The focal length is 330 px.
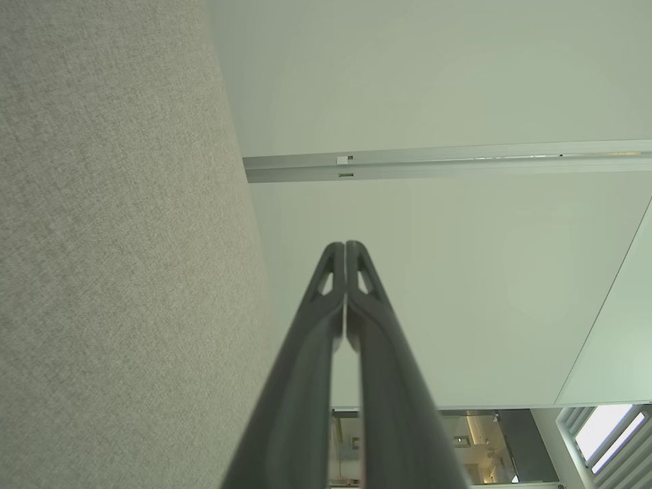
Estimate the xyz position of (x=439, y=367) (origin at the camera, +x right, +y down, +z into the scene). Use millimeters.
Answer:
(393, 427, 1146)

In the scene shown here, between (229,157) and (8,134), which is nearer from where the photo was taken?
(8,134)

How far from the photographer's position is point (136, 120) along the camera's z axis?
8.48 inches

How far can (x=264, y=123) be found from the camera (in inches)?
28.54

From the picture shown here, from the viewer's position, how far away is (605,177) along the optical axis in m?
0.732

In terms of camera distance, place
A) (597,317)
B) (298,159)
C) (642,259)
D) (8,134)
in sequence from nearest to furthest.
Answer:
1. (8,134)
2. (298,159)
3. (642,259)
4. (597,317)

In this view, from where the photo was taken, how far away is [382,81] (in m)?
0.664

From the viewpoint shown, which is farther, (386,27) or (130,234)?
(386,27)

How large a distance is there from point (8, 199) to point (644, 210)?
111.4cm

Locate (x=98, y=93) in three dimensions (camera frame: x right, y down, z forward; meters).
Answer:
(-0.130, -0.086, 0.184)

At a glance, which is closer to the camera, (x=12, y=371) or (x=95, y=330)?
(x=12, y=371)

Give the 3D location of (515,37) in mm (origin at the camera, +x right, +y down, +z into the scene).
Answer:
(365, -401, 601)

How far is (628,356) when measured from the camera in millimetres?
1040

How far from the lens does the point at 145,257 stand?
225 millimetres

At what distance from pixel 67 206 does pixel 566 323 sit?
48.62 inches

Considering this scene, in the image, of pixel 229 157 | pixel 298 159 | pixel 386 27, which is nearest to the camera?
pixel 229 157

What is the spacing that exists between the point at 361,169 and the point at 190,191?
20.96 inches

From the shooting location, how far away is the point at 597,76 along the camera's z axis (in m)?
0.626

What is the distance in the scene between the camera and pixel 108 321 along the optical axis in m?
0.194

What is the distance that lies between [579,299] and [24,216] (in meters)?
1.201

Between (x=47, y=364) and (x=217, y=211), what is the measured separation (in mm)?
203

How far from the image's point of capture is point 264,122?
72.3 centimetres

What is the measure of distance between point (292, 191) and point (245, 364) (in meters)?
0.508
